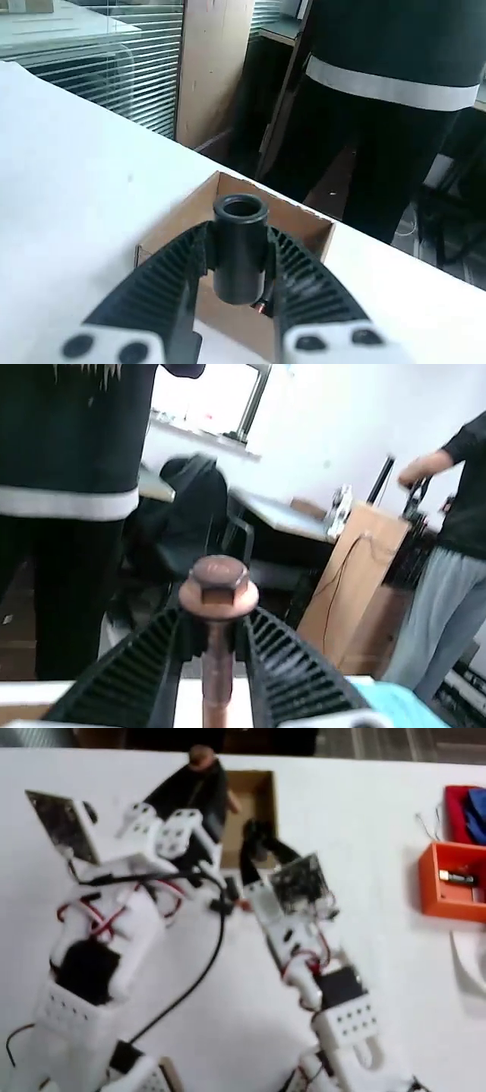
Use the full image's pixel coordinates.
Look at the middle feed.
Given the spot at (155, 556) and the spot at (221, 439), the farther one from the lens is the spot at (221, 439).
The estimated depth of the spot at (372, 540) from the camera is 5.8 feet.
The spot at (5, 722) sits 1.3 feet from the camera.
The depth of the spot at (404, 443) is 8.8 feet.
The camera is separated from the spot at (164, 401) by 6.6 feet.
